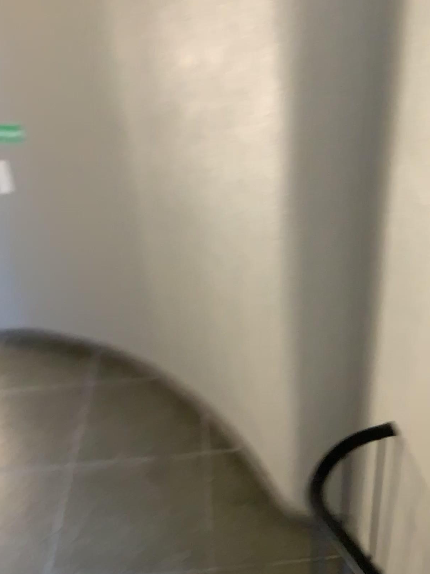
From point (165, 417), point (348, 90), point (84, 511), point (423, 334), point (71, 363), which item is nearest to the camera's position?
point (423, 334)

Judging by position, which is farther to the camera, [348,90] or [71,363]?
[71,363]

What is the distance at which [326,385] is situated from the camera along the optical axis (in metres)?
2.33

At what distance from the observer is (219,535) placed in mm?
2670

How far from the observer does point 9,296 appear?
4.13m

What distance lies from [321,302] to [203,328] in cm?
102

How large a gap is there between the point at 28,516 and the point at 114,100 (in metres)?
2.09

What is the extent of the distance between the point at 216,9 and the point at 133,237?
1493 mm

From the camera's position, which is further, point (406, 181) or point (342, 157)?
point (342, 157)

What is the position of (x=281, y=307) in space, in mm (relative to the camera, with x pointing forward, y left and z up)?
(2265, -260, -80)

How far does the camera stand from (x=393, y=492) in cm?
196

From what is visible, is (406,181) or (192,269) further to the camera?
(192,269)

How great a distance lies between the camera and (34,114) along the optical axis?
3317 millimetres

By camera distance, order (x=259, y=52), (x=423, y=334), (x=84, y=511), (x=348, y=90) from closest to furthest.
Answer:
(x=423, y=334) → (x=348, y=90) → (x=259, y=52) → (x=84, y=511)

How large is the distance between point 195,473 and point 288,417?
2.55 feet

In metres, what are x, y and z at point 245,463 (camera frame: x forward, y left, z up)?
(3.01, -0.16, -0.91)

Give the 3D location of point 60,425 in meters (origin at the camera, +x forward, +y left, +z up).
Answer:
(3.39, 0.89, -0.80)

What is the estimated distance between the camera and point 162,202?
9.64 feet

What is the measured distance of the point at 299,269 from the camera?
84.0 inches

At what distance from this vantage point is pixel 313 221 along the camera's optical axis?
201cm

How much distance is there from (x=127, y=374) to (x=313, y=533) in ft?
5.60

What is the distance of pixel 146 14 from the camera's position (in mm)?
2475

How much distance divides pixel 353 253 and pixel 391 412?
55 centimetres
